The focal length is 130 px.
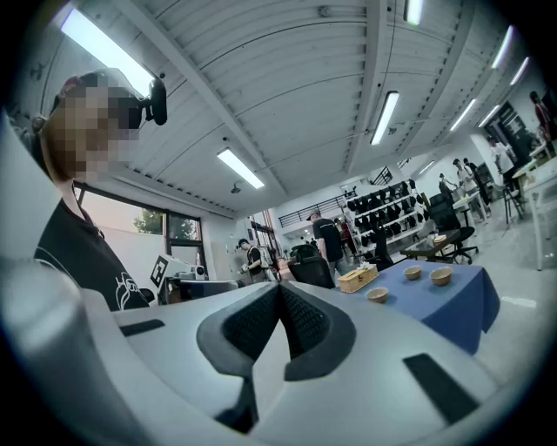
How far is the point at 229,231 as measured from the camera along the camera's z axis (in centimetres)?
396.0

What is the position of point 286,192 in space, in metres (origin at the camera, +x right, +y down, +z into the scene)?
(0.177, -0.837, 3.994)

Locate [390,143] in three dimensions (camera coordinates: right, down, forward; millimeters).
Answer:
(2954, -2052, 2639)

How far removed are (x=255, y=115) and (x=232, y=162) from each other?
0.734 metres

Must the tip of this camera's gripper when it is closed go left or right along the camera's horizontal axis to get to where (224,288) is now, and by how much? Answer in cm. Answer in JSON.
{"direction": "left", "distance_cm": 8.2}

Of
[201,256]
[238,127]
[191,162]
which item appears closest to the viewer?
[238,127]

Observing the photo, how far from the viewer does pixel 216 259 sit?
9.520 feet

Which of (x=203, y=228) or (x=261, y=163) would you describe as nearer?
(x=261, y=163)

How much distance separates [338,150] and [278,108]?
180.8 cm

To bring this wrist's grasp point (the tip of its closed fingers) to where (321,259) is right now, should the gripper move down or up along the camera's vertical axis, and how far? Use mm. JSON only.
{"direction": "down", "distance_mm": 270}

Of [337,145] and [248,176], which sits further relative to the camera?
[337,145]

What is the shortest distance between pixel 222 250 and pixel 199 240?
0.702 meters

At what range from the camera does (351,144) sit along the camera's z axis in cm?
250.7

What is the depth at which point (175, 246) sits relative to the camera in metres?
2.347

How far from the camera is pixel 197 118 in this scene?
125.2 centimetres

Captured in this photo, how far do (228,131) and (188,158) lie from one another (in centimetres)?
81.7

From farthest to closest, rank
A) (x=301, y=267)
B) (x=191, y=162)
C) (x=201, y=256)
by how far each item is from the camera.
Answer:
(x=201, y=256)
(x=191, y=162)
(x=301, y=267)

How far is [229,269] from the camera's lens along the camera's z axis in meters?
2.786

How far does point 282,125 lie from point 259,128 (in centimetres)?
35.5

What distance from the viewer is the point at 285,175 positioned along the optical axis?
10.453 feet

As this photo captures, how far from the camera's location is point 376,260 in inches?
75.14

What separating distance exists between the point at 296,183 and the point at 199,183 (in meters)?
2.517

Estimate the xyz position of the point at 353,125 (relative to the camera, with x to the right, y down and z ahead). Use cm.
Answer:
(138.1, -178.9, 199.0)

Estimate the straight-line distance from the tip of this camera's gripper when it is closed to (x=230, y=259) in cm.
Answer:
310.5

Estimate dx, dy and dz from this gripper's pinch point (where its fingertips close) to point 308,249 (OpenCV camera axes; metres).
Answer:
(0.258, 0.225, 1.061)

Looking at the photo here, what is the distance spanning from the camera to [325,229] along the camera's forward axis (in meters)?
1.951
